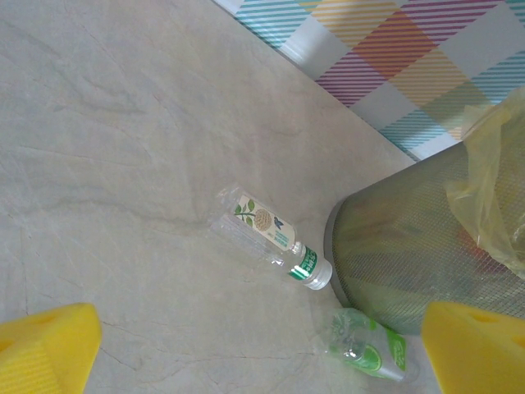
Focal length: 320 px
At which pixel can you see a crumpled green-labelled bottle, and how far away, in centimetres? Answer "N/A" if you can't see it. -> (369, 348), 37 cm
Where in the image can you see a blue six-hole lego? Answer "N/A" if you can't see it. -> N/A
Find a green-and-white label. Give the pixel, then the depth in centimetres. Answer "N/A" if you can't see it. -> (267, 234), 34 cm
